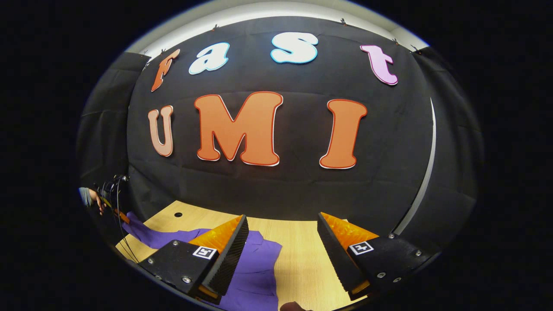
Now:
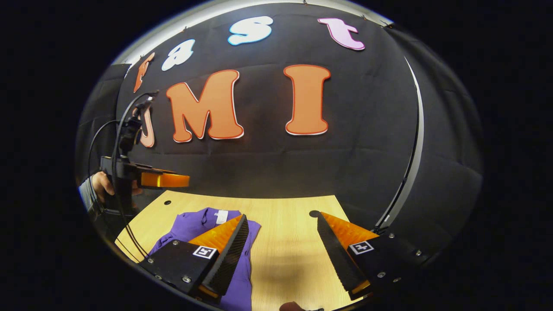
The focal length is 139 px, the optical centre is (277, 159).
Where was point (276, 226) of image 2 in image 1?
[296, 247]
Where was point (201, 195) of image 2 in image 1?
[217, 211]
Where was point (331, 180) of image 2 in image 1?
[348, 208]
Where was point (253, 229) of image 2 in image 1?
[275, 249]
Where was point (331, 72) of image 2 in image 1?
[368, 109]
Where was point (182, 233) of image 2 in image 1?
hidden
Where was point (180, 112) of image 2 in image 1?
[210, 128]
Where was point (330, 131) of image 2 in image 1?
[357, 166]
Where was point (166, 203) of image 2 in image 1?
[176, 215]
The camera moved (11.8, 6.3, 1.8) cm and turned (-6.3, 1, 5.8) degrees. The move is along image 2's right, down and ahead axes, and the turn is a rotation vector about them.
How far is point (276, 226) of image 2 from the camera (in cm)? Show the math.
Match in image 1: (296, 247)
Lens distortion: too large to triangulate
Estimated depth ≈ 48.9 cm
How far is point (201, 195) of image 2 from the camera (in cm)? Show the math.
Match in image 1: (217, 211)
Lens distortion: too large to triangulate
Estimated depth ≈ 71.4 cm
